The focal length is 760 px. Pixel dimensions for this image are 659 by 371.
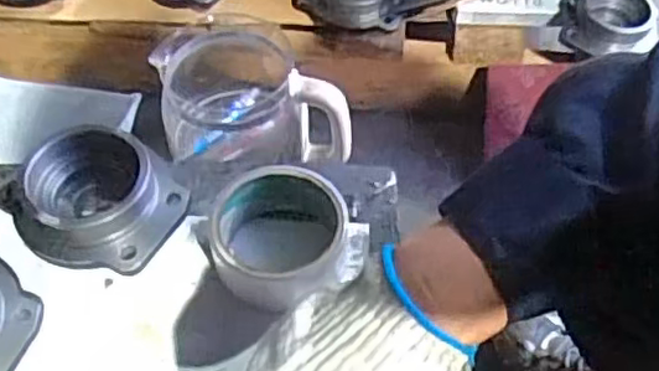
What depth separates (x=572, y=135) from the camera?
308mm

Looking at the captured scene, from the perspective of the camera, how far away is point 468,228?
0.29 meters

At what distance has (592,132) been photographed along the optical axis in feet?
1.00

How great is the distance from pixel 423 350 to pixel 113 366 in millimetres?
277

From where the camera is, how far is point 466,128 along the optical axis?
38.57 inches

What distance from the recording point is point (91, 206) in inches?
21.19

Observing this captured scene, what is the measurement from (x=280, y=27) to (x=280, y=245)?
44.4cm

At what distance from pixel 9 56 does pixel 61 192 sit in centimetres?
52.2

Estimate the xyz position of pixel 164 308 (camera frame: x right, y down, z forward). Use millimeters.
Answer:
(-110, 82, 505)

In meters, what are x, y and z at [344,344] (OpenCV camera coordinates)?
(0.006, 0.060, 0.283)

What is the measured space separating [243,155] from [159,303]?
378 mm

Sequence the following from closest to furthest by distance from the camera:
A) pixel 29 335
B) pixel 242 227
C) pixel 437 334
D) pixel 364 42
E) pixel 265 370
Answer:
1. pixel 437 334
2. pixel 265 370
3. pixel 29 335
4. pixel 242 227
5. pixel 364 42

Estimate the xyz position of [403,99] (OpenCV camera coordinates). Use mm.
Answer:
(92, -106, 957)

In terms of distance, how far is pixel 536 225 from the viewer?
284 millimetres

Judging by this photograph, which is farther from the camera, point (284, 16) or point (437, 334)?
point (284, 16)

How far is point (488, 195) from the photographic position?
0.978ft

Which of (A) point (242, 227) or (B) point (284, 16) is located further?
(B) point (284, 16)

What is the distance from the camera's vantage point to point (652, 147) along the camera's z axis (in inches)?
11.44

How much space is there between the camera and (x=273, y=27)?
89.9cm

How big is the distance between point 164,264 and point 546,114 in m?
0.30

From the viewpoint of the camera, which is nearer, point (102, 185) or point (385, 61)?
point (102, 185)

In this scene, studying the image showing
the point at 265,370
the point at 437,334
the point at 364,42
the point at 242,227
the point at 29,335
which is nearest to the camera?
the point at 437,334

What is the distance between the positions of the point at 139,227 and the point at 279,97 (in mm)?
332
